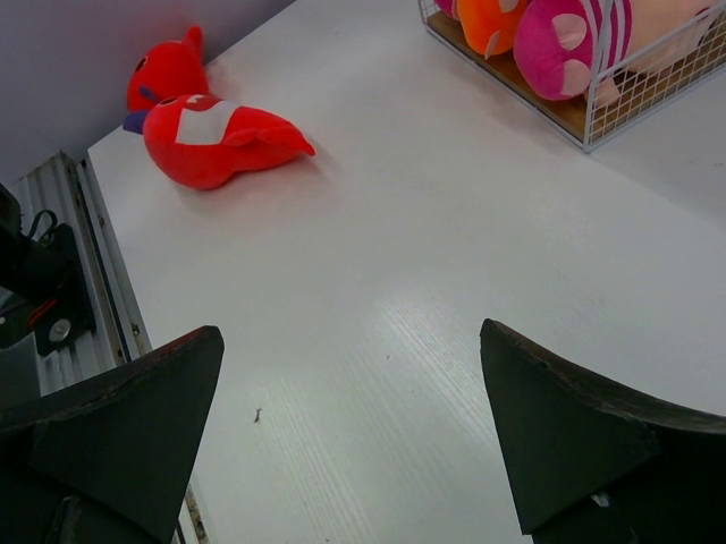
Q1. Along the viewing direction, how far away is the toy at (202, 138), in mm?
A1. Roughly 480 mm.

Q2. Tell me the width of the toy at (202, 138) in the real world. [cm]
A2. Roughly 8.6 cm.

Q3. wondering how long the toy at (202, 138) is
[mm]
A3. Roughly 143 mm.

